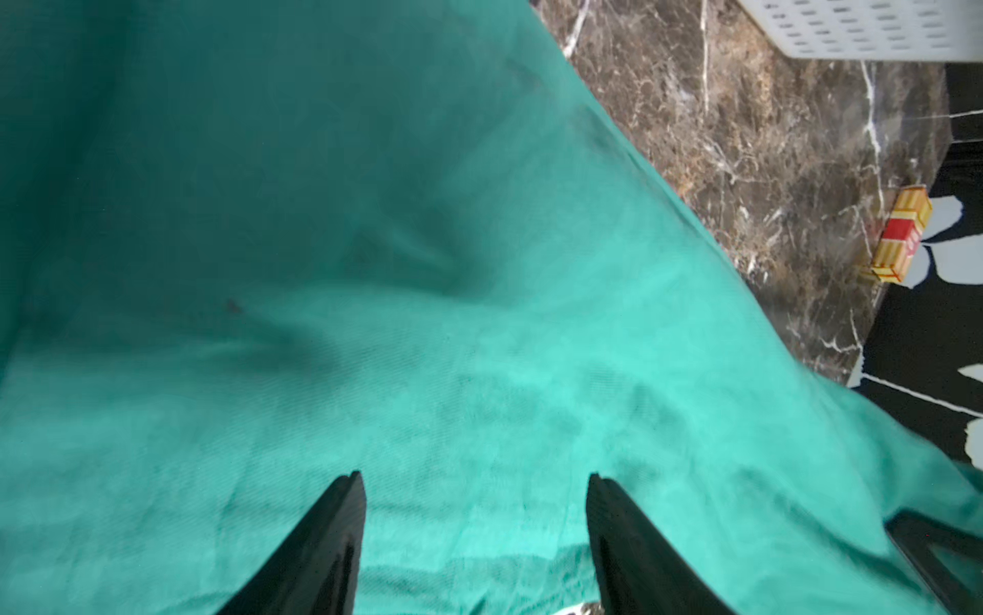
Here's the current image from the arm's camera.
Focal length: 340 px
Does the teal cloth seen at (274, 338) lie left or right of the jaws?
Left
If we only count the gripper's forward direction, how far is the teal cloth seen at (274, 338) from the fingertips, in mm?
32 mm
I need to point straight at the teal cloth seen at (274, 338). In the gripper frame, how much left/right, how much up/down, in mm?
Left by 68 mm, then up by 27 mm
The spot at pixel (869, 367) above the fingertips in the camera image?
Yes
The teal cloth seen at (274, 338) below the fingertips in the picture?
No
